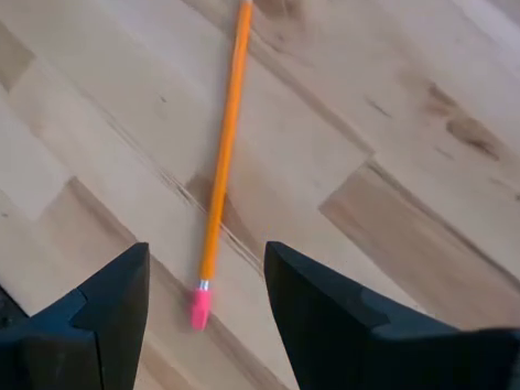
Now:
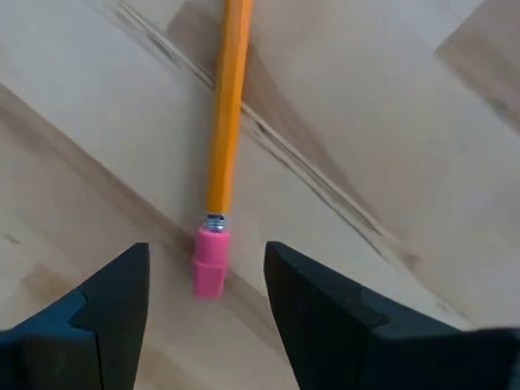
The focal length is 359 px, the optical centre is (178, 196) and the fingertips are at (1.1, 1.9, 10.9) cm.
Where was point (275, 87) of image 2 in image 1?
[238, 216]
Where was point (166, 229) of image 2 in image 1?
[177, 286]
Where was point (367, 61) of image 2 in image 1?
[283, 208]
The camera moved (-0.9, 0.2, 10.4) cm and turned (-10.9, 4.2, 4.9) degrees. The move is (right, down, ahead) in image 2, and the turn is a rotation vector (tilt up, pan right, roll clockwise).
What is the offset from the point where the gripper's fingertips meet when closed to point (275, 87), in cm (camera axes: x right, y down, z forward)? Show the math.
In image 1: (238, 216)
Lens distortion: small
Corrected for the turn = (238, 216) rotated by (10.9, -4.2, -4.9) degrees = (210, 143)
Parallax in x = 210 - 275 = -65 px
Pixels from centre = 210 - 178 = 32 px
Depth = (focal length * move right - pixels from centre * move ahead) / parallax = (359 * (-0.9) - 32 * 10.4) / (-65) = (-323.1 - 332.8) / (-65) = -655.9 / (-65) = 10.1 cm
Right of the camera = (x - centre x) * depth / focal length = (275 - 178) * 10.1 / 359 = 2.7 cm
Down from the camera = (y - centre y) * depth / focal length = (87 - 196) * 10.1 / 359 = -3.1 cm
Offset = (right, down, depth) - fingertips = (2.7, -3.1, 10.1) - (1.1, 1.9, 10.9) = (1.6, -5.0, -0.8) cm
Would closing now pinch that exact spot? no
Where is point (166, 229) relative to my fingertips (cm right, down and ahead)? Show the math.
In image 1: (177, 286)
Lens distortion: small
Corrected for the turn = (177, 286) rotated by (10.9, -4.2, -4.9) degrees = (156, 217)
Parallax in y = 217 - 229 = -12 px
Pixels from centre = 217 - 196 = 21 px
Depth = (focal length * move down - pixels from centre * move ahead) / parallax = (359 * 0.2 - 21 * 10.4) / (-12) = (71.8 - 218.4) / (-12) = -146.6 / (-12) = 12.2 cm
Right of the camera = (x - centre x) * depth / focal length = (166 - 178) * 12.2 / 359 = -0.4 cm
Down from the camera = (y - centre y) * depth / focal length = (229 - 196) * 12.2 / 359 = 1.1 cm
Offset = (right, down, depth) - fingertips = (-0.4, 1.1, 12.2) - (1.1, 1.9, 10.9) = (-1.5, -0.8, 1.3) cm
Would closing now pinch that exact spot? maybe
